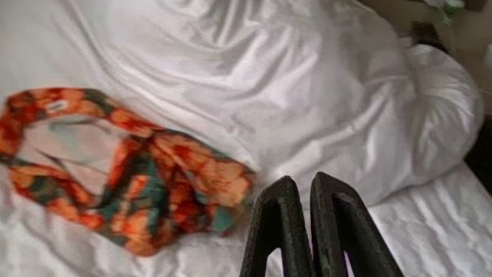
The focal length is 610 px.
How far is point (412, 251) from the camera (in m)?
1.086
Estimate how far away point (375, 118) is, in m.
1.095
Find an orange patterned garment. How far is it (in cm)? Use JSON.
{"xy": [122, 175], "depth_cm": 93.9}
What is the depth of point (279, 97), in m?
1.029
